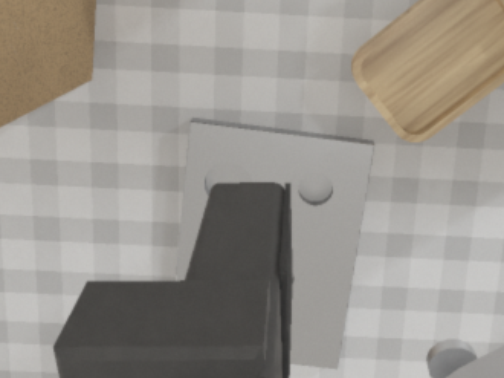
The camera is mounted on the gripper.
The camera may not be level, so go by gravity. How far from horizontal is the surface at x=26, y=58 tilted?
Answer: approx. 90°
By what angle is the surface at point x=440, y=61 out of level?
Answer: approx. 0°
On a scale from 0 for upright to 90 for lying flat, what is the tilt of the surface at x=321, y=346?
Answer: approx. 90°
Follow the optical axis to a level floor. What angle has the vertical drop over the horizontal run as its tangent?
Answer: approx. 70°
